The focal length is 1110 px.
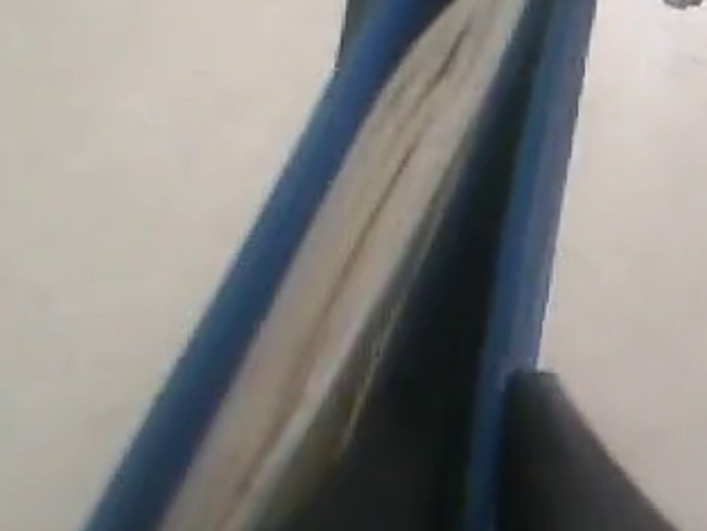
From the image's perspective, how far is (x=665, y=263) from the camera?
14.58 inches

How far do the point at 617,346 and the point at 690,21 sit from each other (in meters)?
0.161

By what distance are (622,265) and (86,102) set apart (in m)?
0.178

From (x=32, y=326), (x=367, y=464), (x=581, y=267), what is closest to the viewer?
(x=367, y=464)

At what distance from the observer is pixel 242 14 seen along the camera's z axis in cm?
38.0

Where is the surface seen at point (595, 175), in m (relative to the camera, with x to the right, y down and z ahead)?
(0.085, -0.032, 0.383)

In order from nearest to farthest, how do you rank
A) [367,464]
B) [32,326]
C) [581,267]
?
[367,464]
[32,326]
[581,267]

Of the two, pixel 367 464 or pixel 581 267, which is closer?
pixel 367 464

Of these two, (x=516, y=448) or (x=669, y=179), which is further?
(x=669, y=179)

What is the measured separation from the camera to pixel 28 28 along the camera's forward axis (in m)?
0.356

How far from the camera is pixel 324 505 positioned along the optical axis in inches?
3.47

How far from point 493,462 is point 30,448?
215 millimetres

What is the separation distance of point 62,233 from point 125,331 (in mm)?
35

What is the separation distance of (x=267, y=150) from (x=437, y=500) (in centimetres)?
26.9

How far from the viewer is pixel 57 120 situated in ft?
1.124

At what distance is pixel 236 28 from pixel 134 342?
0.393ft

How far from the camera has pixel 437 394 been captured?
11.1 cm

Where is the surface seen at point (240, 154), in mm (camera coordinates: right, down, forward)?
(-35, -35, 352)

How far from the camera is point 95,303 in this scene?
31.7 centimetres

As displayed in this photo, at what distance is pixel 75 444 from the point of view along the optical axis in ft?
0.972

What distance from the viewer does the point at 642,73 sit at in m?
0.413

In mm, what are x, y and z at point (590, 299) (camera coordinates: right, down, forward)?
(77, 11, 356)
